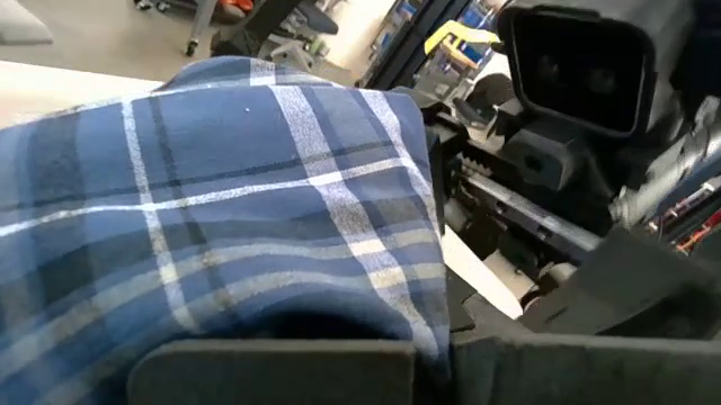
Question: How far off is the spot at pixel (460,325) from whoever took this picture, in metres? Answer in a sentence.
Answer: The z-distance from the camera to the spot at pixel (460,325) is 0.064 metres.

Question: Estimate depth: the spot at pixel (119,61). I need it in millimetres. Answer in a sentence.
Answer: The distance from the camera to the spot at pixel (119,61) is 2000 millimetres.

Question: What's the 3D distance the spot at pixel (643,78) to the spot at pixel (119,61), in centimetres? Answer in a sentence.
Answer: Going straight from the spot at pixel (643,78) to the spot at pixel (119,61) covers 248.8 centimetres.

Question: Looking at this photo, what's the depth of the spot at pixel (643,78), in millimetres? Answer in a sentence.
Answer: Measured from the camera, the spot at pixel (643,78) is 127 millimetres away.

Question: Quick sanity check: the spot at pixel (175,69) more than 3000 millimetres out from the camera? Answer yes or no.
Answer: no

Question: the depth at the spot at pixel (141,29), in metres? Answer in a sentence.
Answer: The spot at pixel (141,29) is at a depth of 2.354 metres.

